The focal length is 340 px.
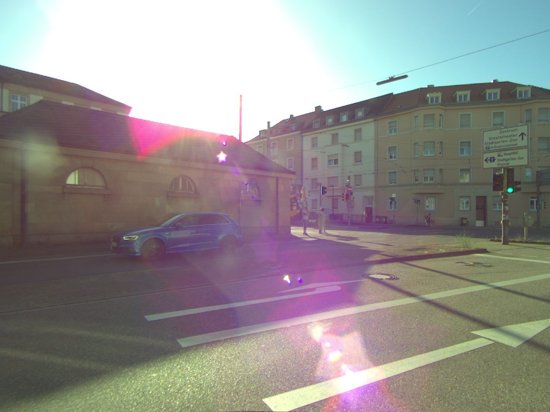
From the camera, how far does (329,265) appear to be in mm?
8562

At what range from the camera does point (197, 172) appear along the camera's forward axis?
54.4ft

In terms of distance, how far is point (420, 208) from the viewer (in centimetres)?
4528

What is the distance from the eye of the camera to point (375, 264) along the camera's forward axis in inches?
350

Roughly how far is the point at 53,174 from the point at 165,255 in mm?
5800

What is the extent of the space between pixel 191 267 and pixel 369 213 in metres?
36.9

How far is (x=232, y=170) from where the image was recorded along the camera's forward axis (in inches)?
715

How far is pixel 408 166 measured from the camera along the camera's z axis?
45873mm

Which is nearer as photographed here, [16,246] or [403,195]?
[16,246]

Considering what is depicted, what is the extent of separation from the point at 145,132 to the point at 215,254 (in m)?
8.43

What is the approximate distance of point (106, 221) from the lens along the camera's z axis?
44.4 ft

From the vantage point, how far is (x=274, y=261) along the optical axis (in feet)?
28.2

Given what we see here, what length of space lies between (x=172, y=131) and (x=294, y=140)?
43970 millimetres

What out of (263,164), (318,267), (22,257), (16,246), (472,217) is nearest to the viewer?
(318,267)

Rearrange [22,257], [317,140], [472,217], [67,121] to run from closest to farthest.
1. [22,257]
2. [67,121]
3. [472,217]
4. [317,140]

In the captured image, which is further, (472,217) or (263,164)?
(472,217)

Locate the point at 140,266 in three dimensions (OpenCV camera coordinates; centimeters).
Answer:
(-342, 146, 841)

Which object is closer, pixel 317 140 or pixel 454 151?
pixel 454 151

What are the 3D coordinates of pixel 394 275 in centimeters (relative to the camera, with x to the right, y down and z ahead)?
(256, 144, 739)

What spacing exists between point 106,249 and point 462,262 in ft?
36.6

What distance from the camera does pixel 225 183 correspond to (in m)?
17.9

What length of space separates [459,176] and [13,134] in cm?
4686

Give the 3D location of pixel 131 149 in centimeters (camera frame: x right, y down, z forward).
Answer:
(-607, -229, 1409)
